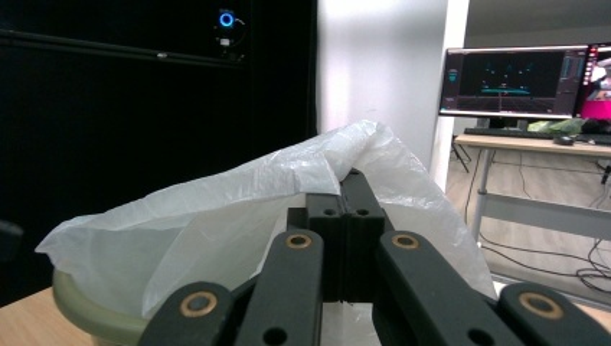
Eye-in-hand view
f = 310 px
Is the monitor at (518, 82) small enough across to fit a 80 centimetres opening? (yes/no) Yes
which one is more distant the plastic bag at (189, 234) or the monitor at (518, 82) monitor
